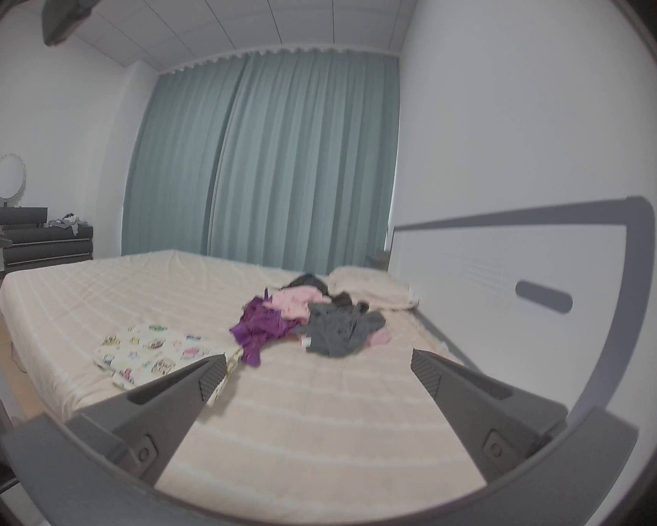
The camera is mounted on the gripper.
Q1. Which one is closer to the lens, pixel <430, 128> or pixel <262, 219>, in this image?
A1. Pixel <430, 128> is in front.

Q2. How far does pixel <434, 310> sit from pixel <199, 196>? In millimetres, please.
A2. Estimated: 2220 mm.

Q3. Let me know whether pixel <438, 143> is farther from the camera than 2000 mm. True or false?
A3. false

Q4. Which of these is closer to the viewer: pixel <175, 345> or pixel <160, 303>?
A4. Should be pixel <175, 345>.

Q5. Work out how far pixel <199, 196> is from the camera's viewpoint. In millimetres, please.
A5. Maybe 1752 mm.

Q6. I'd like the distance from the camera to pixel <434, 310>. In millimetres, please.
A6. 750 mm from the camera.

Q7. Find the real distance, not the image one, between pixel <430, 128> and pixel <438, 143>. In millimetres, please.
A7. It comes to 180 mm.

